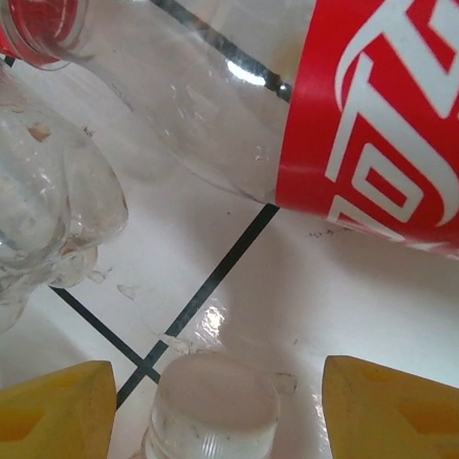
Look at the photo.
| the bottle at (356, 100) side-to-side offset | 0.017 meters right |
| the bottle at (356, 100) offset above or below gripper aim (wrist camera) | 0.063 meters up |
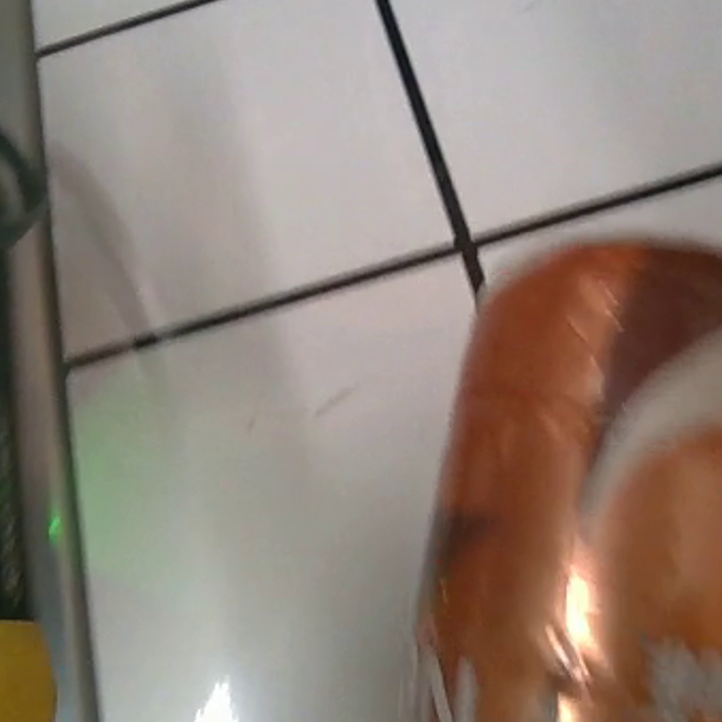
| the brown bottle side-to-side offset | 0.032 meters right |
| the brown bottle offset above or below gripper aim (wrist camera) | 0.007 meters up |
